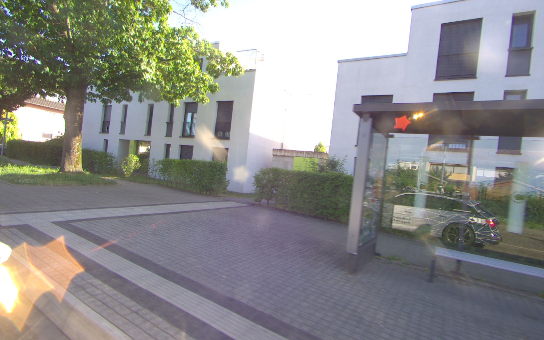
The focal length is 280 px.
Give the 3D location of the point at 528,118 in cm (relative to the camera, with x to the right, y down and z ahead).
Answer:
(295, -66, 324)

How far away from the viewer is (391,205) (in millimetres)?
7507

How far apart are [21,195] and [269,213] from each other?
21.3 ft

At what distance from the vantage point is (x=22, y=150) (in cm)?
2266

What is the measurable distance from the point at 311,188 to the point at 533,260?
5.44 m

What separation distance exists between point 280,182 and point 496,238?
5.88 meters

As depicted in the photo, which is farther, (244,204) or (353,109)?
(244,204)

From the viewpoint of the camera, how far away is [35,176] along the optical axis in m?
11.2

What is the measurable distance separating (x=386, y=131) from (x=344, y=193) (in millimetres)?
3520

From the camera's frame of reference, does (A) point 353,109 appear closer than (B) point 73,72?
Yes

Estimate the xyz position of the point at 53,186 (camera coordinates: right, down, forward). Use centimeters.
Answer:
(-738, 29, 937)

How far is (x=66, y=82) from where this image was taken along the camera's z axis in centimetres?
1134

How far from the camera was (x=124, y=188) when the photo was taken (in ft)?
34.4

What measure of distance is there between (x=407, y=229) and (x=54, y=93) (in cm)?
1597

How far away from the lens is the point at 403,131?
15.8ft

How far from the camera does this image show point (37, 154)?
68.3ft

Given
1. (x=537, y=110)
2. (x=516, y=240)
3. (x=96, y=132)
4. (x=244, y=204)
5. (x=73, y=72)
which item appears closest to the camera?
(x=537, y=110)

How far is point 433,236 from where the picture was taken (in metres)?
7.02

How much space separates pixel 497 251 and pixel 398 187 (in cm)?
259

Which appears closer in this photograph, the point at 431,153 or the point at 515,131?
the point at 515,131

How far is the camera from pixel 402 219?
299 inches

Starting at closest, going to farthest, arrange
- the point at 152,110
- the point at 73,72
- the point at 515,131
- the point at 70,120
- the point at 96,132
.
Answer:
the point at 515,131 < the point at 73,72 < the point at 70,120 < the point at 152,110 < the point at 96,132

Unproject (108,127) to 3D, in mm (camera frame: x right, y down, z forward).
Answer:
(-14192, -4138, 24158)
